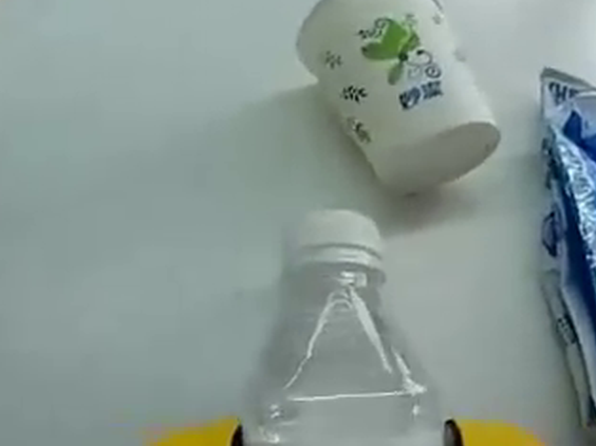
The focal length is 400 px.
What depth would a depth sensor at the camera report for point (431, 217)? (in centimetres) Leave out the unit.
17.1
What is the distance between point (405, 185) and point (465, 414), measured point to point? (in centimetres) Leave out the unit.
9.6
Looking at this photo, what's the depth of point (465, 414)? (in centimetres) Leave out the unit.
13.0
What is the Euclidean distance between point (86, 213) and point (219, 173)? (in centimetres) Leave out the unit.
6.7
Please determine whether point (405, 185) is closer to the camera than point (464, 105).
no
